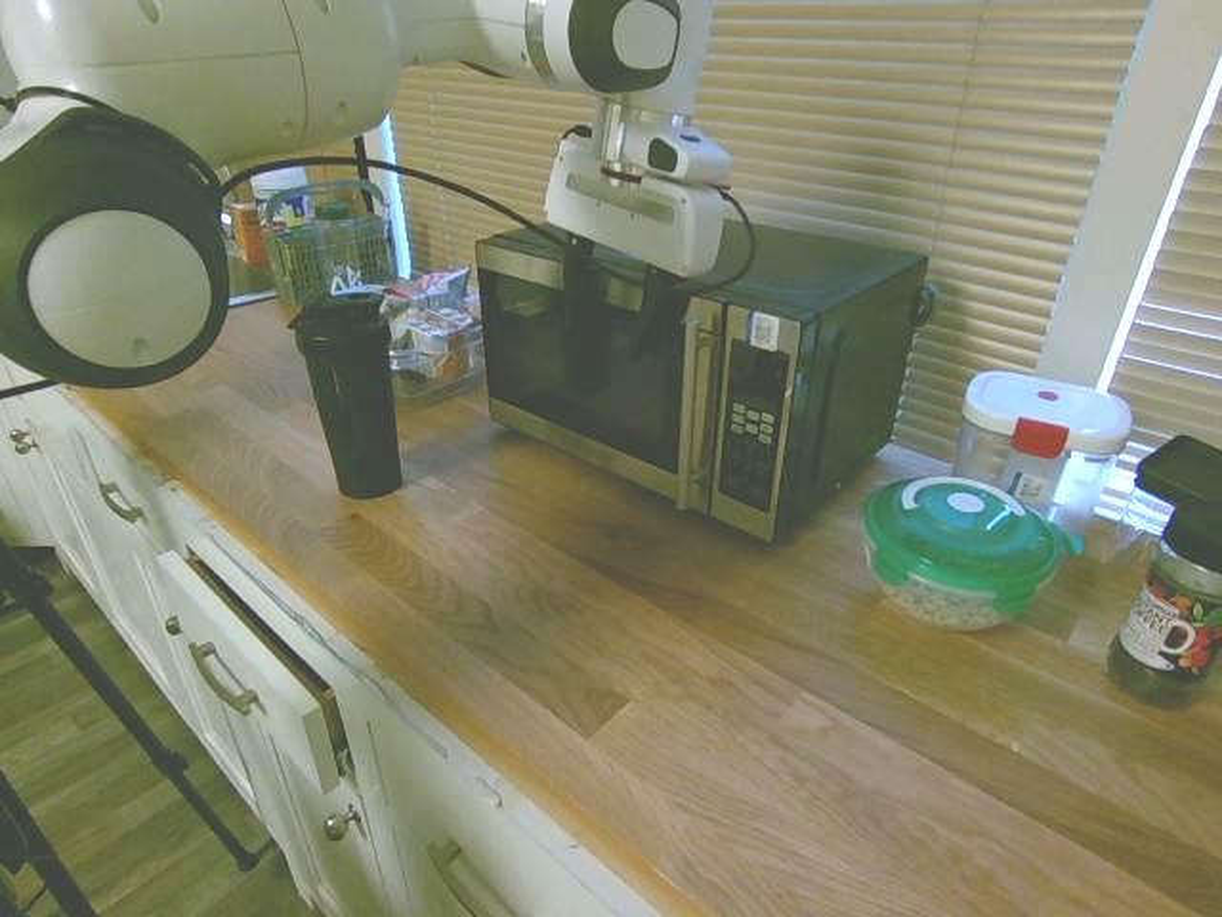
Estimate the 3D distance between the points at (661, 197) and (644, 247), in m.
0.04
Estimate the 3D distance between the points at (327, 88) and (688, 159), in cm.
29.8
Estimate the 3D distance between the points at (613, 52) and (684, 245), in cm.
16.0
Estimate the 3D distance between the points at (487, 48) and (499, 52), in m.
0.01
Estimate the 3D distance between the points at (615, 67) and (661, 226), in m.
0.14
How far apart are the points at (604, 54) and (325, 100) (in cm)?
22.3
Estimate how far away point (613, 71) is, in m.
0.55
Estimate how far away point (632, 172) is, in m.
0.65
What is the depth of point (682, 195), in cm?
61.7
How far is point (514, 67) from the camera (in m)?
0.59
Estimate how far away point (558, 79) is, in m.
0.57
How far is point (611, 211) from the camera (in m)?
0.69
